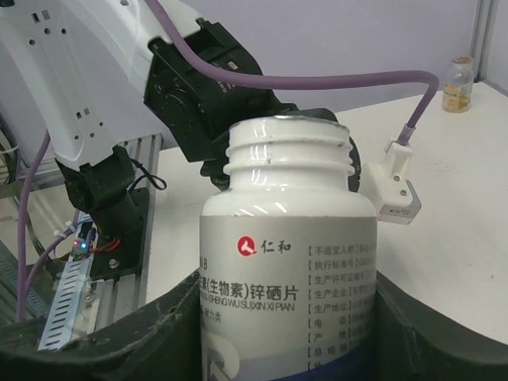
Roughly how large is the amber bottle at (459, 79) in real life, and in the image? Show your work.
True size ≈ 10.3 cm
Edges: (454, 113), (463, 56)
Size in the image = √((463 − 454)² + (113 − 56)²) = 58 px
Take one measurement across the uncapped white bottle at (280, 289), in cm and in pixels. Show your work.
True size ≈ 4.7 cm
Edges: (200, 289), (375, 289)
Size in the image = 375 − 200 = 175 px
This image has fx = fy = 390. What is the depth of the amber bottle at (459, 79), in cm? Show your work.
Distance from the camera = focal length × true size ÷ size in the image = 390 × 10.3 ÷ 58 = 69.3 cm
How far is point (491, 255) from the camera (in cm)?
47.9
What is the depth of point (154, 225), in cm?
60.5
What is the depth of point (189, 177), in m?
0.701
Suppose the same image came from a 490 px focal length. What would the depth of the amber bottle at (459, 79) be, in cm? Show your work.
Distance from the camera = focal length × true size ÷ size in the image = 490 × 10.3 ÷ 58 = 87.0 cm
